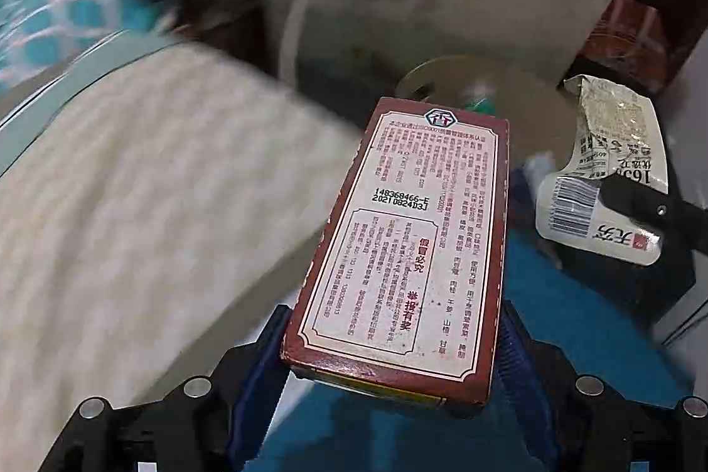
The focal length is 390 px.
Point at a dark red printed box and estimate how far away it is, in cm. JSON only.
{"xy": [396, 314], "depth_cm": 11.1}
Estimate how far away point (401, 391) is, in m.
0.10
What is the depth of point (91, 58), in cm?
28.2
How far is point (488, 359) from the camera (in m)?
0.10
